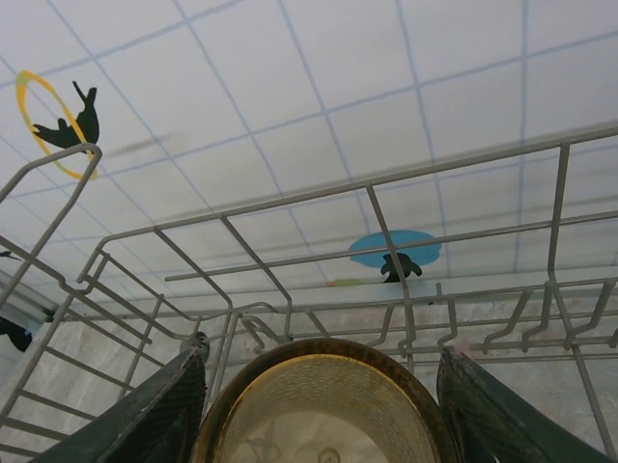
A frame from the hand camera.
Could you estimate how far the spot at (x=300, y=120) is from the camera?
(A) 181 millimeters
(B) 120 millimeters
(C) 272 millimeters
(C) 272 millimeters
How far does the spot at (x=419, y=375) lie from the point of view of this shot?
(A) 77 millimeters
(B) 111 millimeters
(A) 77 millimeters
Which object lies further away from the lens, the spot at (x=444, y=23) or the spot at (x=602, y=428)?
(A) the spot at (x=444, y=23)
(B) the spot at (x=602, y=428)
(B) the spot at (x=602, y=428)
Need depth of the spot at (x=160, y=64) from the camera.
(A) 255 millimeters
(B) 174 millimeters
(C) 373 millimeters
(A) 255 millimeters
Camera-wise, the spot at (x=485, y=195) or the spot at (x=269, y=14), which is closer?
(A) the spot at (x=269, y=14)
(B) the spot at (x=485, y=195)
(A) the spot at (x=269, y=14)
